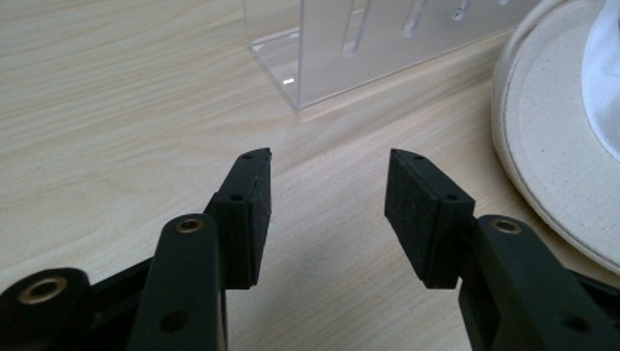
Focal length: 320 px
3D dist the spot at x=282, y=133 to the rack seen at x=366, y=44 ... 62 mm
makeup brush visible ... false
